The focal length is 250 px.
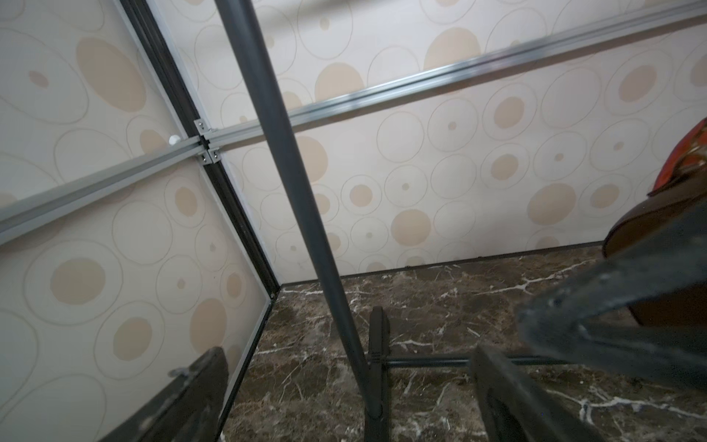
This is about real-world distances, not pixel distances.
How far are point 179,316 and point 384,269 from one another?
494mm

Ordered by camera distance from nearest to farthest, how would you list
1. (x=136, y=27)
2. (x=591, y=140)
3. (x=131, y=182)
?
(x=131, y=182) < (x=136, y=27) < (x=591, y=140)

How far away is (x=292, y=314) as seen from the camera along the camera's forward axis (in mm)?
632

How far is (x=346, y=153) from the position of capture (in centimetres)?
57.3

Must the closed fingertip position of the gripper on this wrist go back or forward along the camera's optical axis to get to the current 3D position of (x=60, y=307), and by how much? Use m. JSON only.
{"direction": "forward", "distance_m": 0.209}

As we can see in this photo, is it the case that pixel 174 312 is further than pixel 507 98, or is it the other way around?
pixel 507 98

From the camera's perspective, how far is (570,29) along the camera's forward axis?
0.43 meters

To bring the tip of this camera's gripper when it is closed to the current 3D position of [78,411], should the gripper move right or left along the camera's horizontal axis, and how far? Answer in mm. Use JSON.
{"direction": "left", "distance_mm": 338}

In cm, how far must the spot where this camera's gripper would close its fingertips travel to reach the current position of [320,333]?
51.0

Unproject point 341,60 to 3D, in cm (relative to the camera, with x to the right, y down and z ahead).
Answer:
(-1.7, -29.3, 48.3)

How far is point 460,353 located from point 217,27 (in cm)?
71.6

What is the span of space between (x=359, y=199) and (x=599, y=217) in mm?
586

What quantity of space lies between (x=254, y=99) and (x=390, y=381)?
1.515 ft

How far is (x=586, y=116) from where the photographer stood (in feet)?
1.64

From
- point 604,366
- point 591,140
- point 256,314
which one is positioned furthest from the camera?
point 256,314

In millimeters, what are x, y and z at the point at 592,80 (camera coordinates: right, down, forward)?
(462, -250, 470)

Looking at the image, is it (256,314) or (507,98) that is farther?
(256,314)

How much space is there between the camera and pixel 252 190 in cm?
63.6

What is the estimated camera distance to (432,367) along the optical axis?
1.389 ft

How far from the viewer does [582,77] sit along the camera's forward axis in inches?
18.45

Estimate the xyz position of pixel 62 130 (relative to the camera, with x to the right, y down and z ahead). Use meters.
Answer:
(-0.389, -0.114, 0.333)

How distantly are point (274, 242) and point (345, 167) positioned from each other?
29.6cm

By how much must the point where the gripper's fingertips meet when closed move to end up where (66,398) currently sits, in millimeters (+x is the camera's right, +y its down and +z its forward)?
(-343, 151, 202)

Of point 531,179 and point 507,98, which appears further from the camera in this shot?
point 531,179

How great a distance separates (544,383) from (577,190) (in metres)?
0.42

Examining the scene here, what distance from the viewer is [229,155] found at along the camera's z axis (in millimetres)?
593

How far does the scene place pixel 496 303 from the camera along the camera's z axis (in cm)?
51.9
